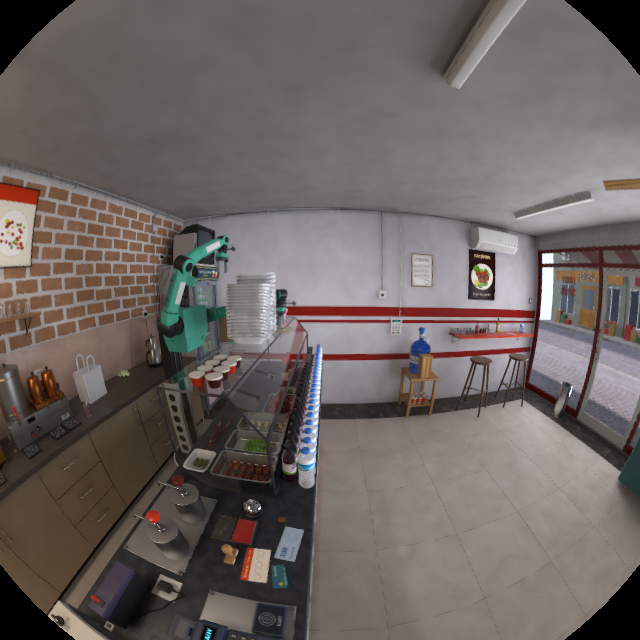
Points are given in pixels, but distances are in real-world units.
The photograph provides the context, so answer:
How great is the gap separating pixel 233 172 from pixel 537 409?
4.730 meters

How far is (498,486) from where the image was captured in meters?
1.370

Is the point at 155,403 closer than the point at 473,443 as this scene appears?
Yes

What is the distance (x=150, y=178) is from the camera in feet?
4.785

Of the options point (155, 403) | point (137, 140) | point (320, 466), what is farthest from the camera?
point (320, 466)

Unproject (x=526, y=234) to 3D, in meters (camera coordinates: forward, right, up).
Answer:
(2.747, 3.340, 1.383)

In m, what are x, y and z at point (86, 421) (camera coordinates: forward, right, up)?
(0.965, -1.539, -0.669)

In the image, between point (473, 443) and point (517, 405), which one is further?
point (517, 405)

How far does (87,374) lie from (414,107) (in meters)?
2.712

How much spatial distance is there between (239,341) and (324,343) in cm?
192.2

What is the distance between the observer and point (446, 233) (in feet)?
9.337

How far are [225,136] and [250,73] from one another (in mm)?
589

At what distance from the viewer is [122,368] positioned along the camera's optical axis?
1.847 metres

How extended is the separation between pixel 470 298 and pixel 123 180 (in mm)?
4218

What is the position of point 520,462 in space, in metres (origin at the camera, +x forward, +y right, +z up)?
(1.554, 2.034, -1.445)

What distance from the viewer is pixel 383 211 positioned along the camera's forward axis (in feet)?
9.235

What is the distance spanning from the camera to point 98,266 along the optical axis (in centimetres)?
150.8

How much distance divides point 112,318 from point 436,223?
394.4cm

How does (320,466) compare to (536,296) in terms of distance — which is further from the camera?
(536,296)

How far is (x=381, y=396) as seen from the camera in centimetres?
322.9

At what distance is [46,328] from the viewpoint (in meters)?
0.959

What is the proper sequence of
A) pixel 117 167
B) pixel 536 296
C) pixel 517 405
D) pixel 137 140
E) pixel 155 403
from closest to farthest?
1. pixel 137 140
2. pixel 117 167
3. pixel 155 403
4. pixel 517 405
5. pixel 536 296

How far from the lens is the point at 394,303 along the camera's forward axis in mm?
3021
